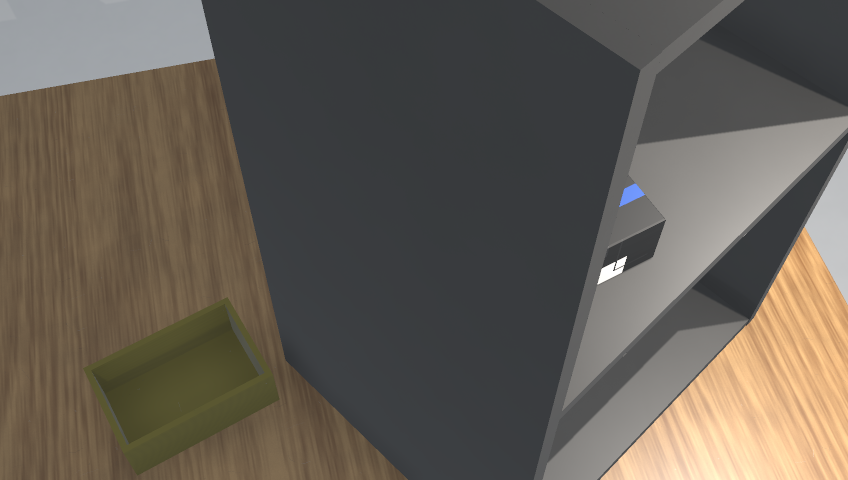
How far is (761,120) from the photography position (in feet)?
1.989

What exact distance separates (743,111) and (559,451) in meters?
0.288

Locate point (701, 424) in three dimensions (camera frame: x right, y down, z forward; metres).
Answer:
(0.210, 0.140, 0.778)

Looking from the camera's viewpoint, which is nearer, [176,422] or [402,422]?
[402,422]

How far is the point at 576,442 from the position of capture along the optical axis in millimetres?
759

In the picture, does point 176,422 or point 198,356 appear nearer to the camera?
point 176,422

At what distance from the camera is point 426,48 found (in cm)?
36.8

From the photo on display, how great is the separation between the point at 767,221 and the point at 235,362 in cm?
41.3

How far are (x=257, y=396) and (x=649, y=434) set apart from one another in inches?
11.64

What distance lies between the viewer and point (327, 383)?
2.477ft

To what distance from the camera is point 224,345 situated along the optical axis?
2.657 ft

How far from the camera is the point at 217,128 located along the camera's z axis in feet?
3.074

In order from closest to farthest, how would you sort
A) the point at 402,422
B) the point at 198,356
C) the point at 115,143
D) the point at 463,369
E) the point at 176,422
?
1. the point at 463,369
2. the point at 402,422
3. the point at 176,422
4. the point at 198,356
5. the point at 115,143

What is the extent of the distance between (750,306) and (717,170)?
0.255m

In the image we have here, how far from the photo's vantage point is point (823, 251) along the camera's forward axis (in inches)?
75.27

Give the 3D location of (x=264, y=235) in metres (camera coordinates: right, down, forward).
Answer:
(-0.101, -0.003, 0.648)

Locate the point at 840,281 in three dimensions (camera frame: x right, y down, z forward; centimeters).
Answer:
(76.2, 7.6, 187.6)

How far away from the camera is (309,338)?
28.21 inches

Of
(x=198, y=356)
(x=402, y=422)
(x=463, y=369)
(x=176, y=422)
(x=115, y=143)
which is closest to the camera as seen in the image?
(x=463, y=369)

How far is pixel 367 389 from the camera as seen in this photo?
68.7 centimetres

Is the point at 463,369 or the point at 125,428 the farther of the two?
the point at 125,428

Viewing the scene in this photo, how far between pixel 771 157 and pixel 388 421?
0.988 feet

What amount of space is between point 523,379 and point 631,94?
21.5 centimetres
